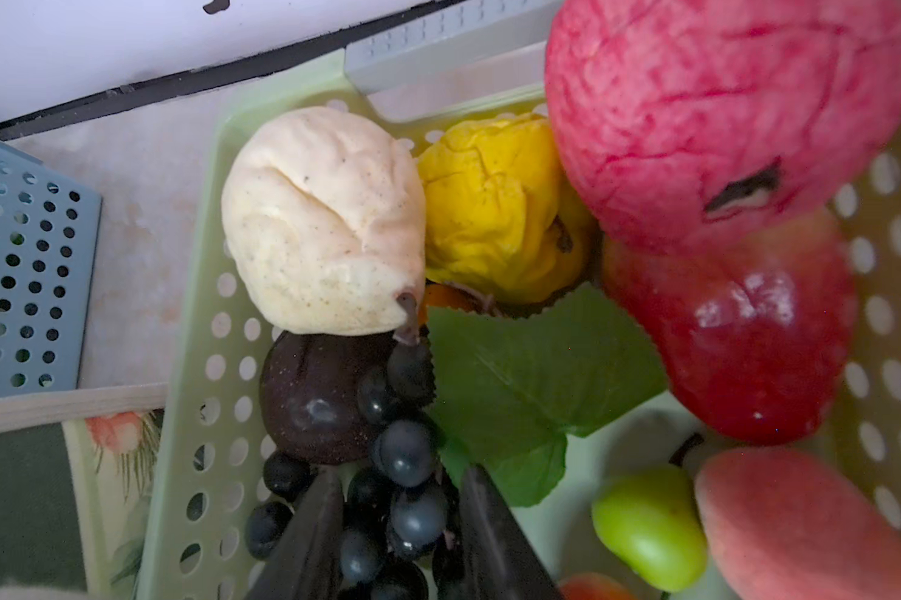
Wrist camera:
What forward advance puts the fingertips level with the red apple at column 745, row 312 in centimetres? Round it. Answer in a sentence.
The forward offset of the red apple at column 745, row 312 from the gripper's fingertips along the tool axis is 3 cm.

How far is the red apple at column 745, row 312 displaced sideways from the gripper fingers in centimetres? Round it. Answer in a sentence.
The left-right offset of the red apple at column 745, row 312 with respect to the end effector is 9 cm right.

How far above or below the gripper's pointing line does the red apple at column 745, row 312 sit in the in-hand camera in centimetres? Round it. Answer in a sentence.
On the wrist cam picture, the red apple at column 745, row 312 is away from where the fingers aim, vertically, by 3 cm up.

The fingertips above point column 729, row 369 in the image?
No.

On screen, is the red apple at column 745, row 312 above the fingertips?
Yes.

